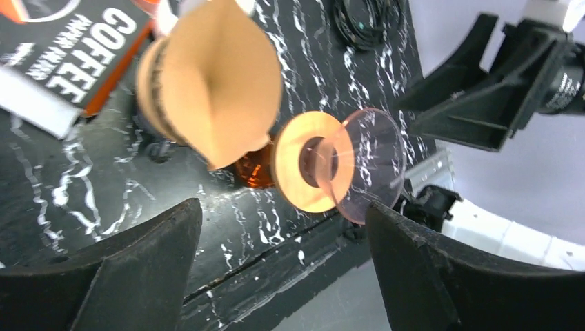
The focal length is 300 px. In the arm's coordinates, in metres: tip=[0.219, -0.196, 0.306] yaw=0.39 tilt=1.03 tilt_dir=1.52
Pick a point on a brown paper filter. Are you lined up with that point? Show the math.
Brown paper filter: pixel (218, 96)
Going straight down, the gripper lands at: (157, 183)
Offset right in the picture ≈ 0.028 m
Offset up in the picture ≈ 0.089 m
Picture right, in the arm's axes = (cos(yaw), sin(yaw)) = (cos(0.39), sin(0.39)) = (0.925, 0.380)
Picture up, in the arm's axes = (-sin(yaw), cos(yaw)) = (-0.380, 0.925)
Move = offset right × picture right + offset up × picture up = 0.028 × (0.925, 0.380) + 0.089 × (-0.380, 0.925) = (-0.008, 0.093) m
Target = tip + move = (0.219, -0.196) + (-0.008, 0.093) = (0.211, -0.103) m
Distance to move = √((-0.008)² + 0.093²) = 0.093 m
Lined up (within 0.02 m)? 0.093 ≥ 0.02, so no
